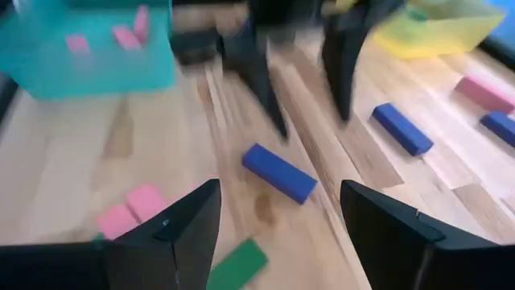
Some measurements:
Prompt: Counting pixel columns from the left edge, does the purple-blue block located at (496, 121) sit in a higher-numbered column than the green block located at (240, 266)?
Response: yes

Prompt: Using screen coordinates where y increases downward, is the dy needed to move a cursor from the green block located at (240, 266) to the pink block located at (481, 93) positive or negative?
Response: negative

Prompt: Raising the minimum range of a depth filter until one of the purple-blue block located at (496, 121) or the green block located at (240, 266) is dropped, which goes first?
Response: the green block

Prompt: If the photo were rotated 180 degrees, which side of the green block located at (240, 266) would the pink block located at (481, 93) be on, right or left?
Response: left

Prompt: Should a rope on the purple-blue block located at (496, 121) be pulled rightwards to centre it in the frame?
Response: no

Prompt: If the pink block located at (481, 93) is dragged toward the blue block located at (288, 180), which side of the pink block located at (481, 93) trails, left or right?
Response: right

